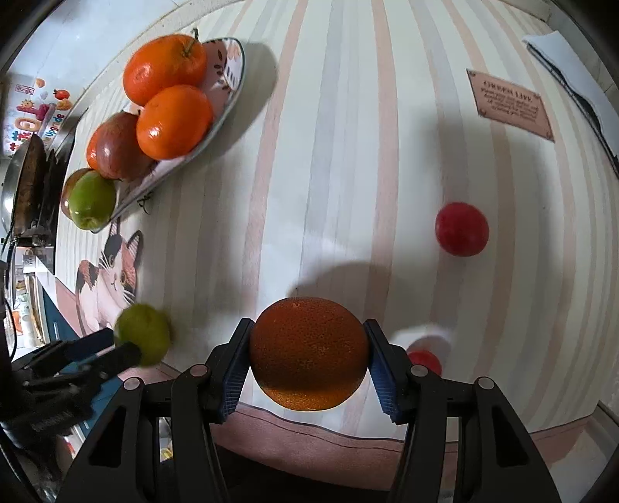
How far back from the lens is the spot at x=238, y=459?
The spot at x=238, y=459 has a depth from the camera of 16.4 cm.
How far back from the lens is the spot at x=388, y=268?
The spot at x=388, y=268 has a depth from the camera of 13.0 cm.
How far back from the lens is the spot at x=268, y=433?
The spot at x=268, y=433 has a depth from the camera of 15.5 cm.
